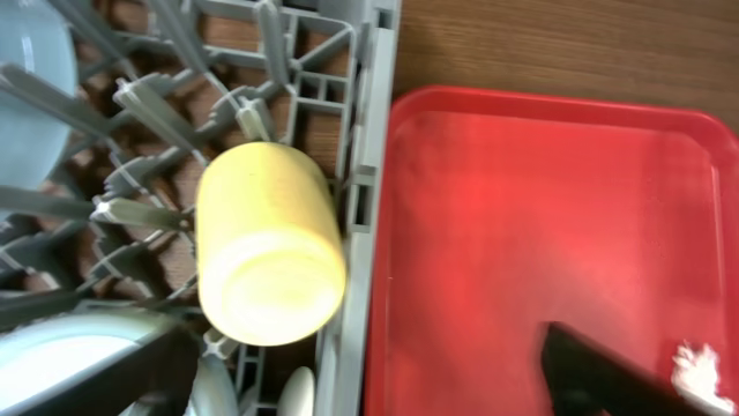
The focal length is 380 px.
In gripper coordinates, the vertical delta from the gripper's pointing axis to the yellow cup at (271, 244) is 0.1 cm up.
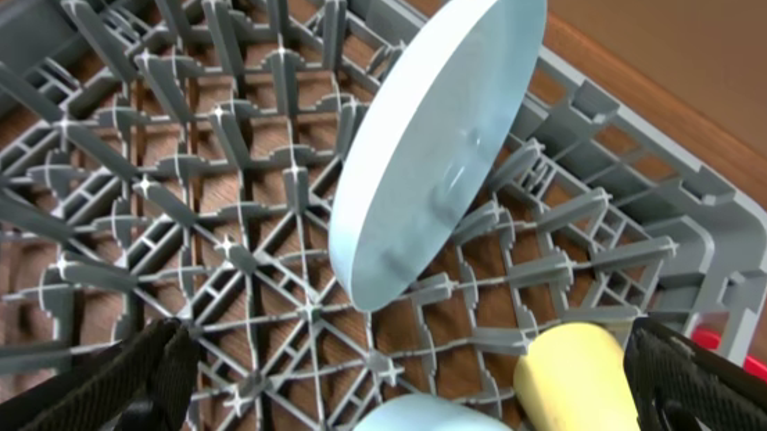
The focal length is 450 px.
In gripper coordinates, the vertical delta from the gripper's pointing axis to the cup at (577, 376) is 13.4 cm down.
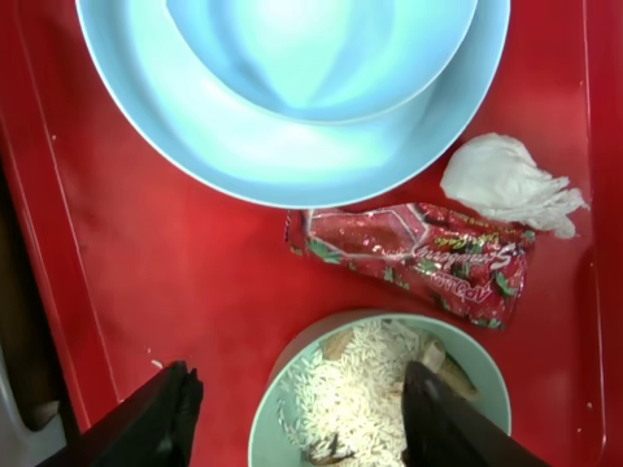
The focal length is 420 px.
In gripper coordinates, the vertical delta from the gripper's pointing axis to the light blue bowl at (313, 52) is 6.2 cm up.
